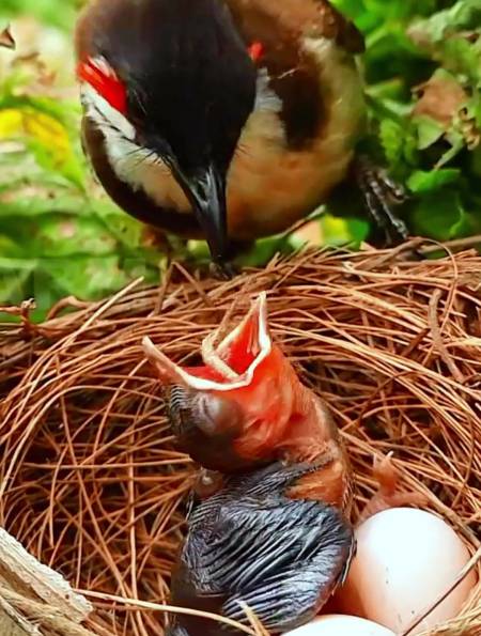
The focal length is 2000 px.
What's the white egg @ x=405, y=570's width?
15 mm

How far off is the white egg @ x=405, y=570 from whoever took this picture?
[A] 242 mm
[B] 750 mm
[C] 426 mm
[A]

